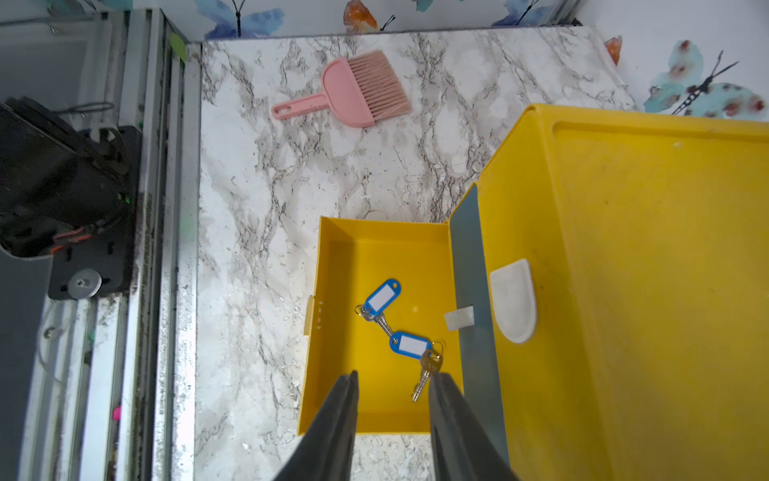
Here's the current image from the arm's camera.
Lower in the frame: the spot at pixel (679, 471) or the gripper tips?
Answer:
The spot at pixel (679, 471) is lower in the frame.
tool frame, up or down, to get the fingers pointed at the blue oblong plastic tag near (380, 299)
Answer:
The gripper should go down.
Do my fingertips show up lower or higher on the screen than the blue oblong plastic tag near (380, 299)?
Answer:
The fingertips are lower in the picture.
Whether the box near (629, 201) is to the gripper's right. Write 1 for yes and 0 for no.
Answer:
1
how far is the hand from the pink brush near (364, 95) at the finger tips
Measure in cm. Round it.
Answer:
About 39 centimetres from the pink brush near (364, 95).
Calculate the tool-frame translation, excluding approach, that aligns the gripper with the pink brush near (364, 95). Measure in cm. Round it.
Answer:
Move the gripper 4 centimetres left and 9 centimetres up.
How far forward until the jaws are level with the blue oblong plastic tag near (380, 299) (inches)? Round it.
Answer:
Still 7 inches.
